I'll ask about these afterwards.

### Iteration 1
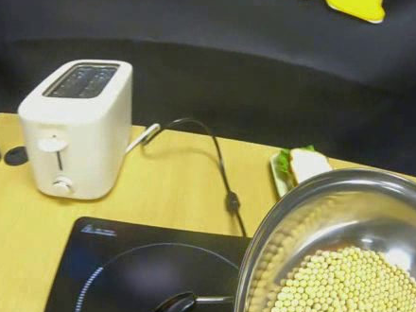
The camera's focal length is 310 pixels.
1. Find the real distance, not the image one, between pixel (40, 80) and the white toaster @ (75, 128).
about 14.7 in
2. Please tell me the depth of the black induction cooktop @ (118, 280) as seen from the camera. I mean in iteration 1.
about 11.2 in
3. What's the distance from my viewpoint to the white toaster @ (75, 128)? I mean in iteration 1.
about 13.4 in

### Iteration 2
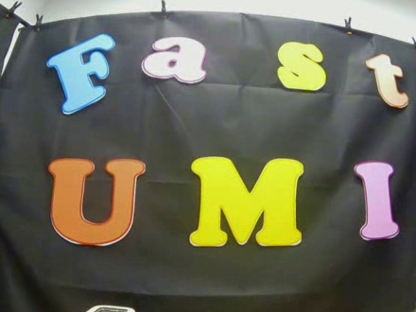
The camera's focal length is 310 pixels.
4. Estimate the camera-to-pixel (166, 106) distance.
about 39.2 in
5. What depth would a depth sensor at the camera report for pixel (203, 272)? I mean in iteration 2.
about 33.4 in
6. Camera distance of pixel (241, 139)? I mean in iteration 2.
about 38.5 in
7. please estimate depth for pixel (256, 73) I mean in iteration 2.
about 41.4 in
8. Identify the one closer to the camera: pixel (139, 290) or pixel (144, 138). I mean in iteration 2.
pixel (139, 290)
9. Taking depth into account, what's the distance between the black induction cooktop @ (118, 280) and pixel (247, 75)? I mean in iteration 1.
about 20.7 in
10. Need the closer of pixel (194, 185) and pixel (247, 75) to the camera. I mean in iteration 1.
pixel (194, 185)
